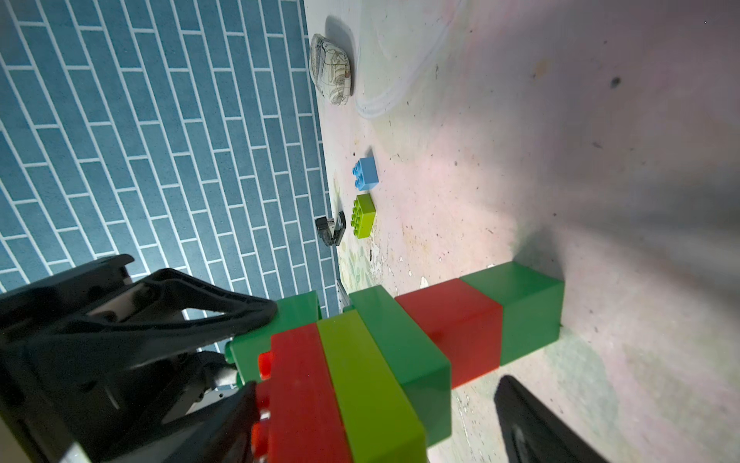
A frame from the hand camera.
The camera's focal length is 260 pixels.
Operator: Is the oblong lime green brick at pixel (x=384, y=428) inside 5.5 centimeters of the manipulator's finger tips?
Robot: yes
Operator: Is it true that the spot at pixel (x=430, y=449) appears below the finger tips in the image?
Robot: yes
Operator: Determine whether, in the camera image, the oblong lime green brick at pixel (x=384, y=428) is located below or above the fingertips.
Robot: below
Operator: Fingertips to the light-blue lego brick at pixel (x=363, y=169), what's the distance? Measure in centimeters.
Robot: roughly 27.4 centimeters
